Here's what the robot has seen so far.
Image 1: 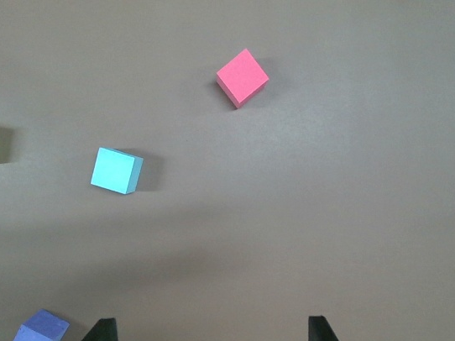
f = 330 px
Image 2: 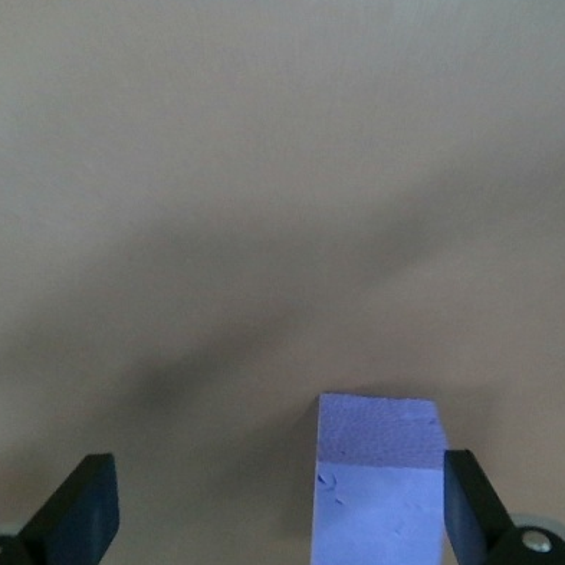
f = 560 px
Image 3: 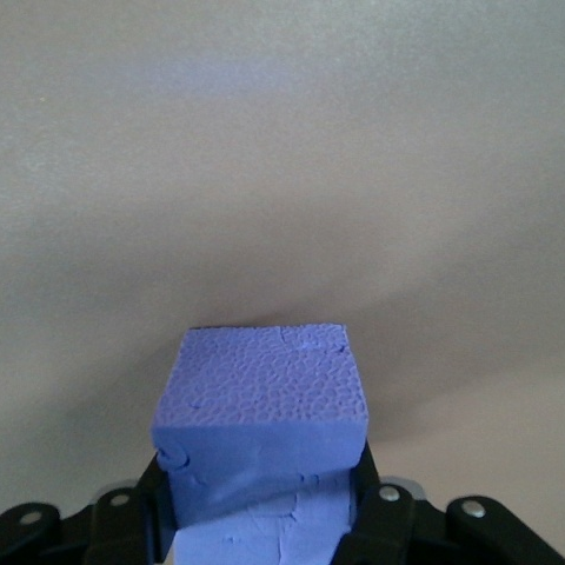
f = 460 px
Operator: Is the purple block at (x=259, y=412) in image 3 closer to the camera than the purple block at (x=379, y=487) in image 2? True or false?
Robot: true
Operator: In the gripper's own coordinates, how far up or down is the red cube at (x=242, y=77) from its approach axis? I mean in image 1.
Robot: up 8.4 inches
